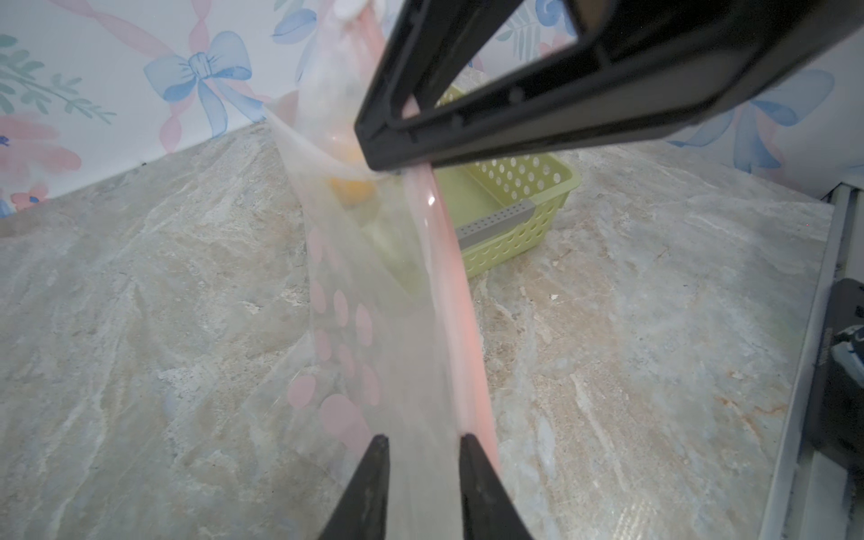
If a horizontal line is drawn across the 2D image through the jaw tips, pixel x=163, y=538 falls below it.
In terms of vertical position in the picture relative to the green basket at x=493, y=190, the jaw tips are further down.
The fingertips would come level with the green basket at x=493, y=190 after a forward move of 33.4cm.
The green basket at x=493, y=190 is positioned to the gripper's right.
